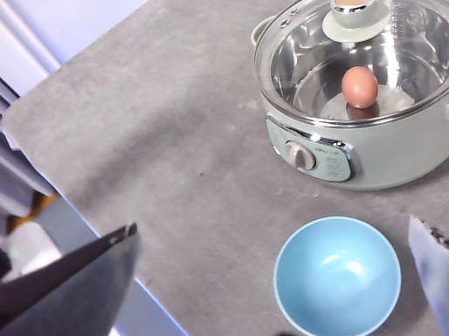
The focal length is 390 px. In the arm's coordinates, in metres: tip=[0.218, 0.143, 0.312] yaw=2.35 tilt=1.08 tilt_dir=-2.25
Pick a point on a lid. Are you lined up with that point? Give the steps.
Lid: pixel (418, 54)
Spot straight below the gripper: below the image
Gap right in the image ≈ 0.134 m
Gap up in the image ≈ 0.345 m
Image right, in the arm's axes = (cos(yaw), sin(yaw)) = (cos(2.35), sin(2.35)) = (-0.703, 0.711)
Image up, in the arm's axes = (-sin(yaw), cos(yaw)) = (-0.711, -0.703)
Move = gap right · image right + gap up · image up = 0.134 · (-0.703, 0.711) + 0.345 · (-0.711, -0.703) = (-0.339, -0.147) m
New position = tip + move = (0.218, 0.143) + (-0.339, -0.147) = (-0.121, -0.004) m
Length of the move = √((-0.339)² + (-0.147)²) = 0.369 m
Lined up (within 0.02 m)? 0.369 ≥ 0.02, so no
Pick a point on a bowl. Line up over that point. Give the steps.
Bowl: pixel (337, 268)
Spot straight below the gripper: below the image
Gap right in the image ≈ 0.008 m
Gap up in the image ≈ 0.114 m
Image right, in the arm's axes = (cos(yaw), sin(yaw)) = (cos(2.35), sin(2.35)) = (-0.703, 0.711)
Image up, in the arm's axes = (-sin(yaw), cos(yaw)) = (-0.711, -0.703)
Move = gap right · image right + gap up · image up = 0.008 · (-0.703, 0.711) + 0.114 · (-0.711, -0.703) = (-0.087, -0.074) m
New position = tip + move = (0.218, 0.143) + (-0.087, -0.074) = (0.131, 0.069) m
Length of the move = √((-0.087)² + (-0.074)²) = 0.114 m
Lined up already (within 0.02 m)? 0.114 ≥ 0.02, so no
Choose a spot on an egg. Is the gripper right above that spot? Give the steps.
Egg: pixel (358, 84)
Spot straight below the gripper: below the image
Gap right in the image ≈ 0.056 m
Gap up in the image ≈ 0.299 m
Image right, in the arm's axes = (cos(yaw), sin(yaw)) = (cos(2.35), sin(2.35)) = (-0.703, 0.711)
Image up, in the arm's axes = (-sin(yaw), cos(yaw)) = (-0.711, -0.703)
Move = gap right · image right + gap up · image up = 0.056 · (-0.703, 0.711) + 0.299 · (-0.711, -0.703) = (-0.252, -0.170) m
New position = tip + move = (0.218, 0.143) + (-0.252, -0.170) = (-0.034, -0.027) m
Length of the move = √((-0.252)² + (-0.170)²) = 0.304 m
Lined up (within 0.02 m)? 0.304 ≥ 0.02, so no
